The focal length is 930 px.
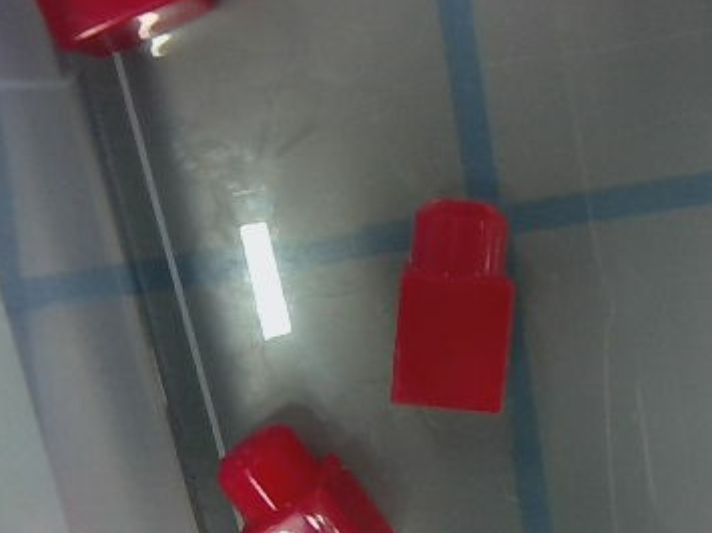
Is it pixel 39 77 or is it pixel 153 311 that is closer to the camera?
pixel 39 77

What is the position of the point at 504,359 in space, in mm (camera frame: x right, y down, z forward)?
(40, 25, 251)

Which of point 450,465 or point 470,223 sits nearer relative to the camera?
point 470,223

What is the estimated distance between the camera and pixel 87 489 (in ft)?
0.806

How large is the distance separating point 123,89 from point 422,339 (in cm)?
11.6

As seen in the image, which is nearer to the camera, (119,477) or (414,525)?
(119,477)

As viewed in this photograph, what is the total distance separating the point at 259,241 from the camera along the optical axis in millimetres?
288

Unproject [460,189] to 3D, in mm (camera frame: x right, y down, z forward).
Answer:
(32, -24, 283)

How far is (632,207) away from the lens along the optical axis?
281mm

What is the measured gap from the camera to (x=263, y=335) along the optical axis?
292 millimetres

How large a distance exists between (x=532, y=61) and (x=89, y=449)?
0.167 meters

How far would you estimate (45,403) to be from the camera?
0.233 meters

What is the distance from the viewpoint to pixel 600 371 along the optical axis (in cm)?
28.8

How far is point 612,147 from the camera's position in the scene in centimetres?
27.9

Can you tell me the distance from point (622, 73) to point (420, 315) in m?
0.098

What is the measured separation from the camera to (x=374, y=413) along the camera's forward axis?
0.964 ft

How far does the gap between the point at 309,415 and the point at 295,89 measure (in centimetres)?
10.1

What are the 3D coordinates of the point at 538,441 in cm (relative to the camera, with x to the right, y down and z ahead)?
(5.8, 5.6, 29.2)

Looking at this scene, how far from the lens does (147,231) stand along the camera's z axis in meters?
0.290

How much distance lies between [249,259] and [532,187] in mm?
89

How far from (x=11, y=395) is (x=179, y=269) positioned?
0.269 feet
